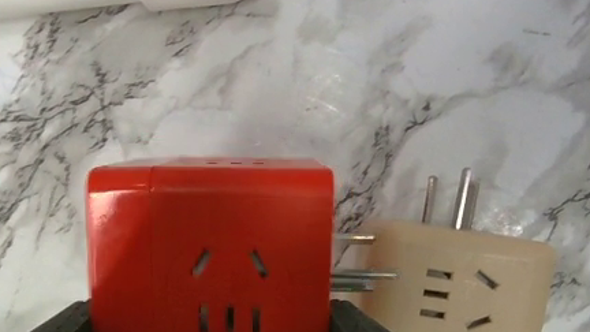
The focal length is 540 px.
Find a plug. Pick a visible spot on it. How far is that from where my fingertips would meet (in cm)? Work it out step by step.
Where the fingertips would meet: at (212, 315), depth ≈ 14.9 cm
Plug: at (466, 299), depth ≈ 16.7 cm
Forward = object depth - fingertip depth = 16.7 - 14.9 = 1.8 cm
Right of the fingertips ≈ 7.9 cm
Down from the fingertips ≈ -0.2 cm
Distance = sqrt(forward^2 + right^2 + down^2) = sqrt(1.8^2 + 7.9^2 + (-0.2)^2) = 8.1 cm
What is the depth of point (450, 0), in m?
0.213
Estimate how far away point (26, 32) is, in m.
0.240
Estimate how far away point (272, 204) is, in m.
0.124
